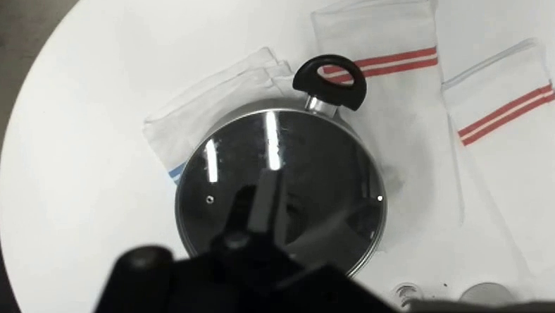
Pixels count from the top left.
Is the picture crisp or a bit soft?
A bit soft

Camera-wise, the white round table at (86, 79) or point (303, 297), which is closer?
Point (303, 297)

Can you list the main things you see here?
There is a pot with a glass lid, some striped white cloths, a white table, small round items at the bottom edge and part of a dark gripper.

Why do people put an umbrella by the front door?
So it is easy to grab on the way out when it rains.

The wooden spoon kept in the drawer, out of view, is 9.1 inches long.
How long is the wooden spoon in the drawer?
The wooden spoon is 9.1 inches long.

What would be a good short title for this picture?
Overhead view of a tabletop

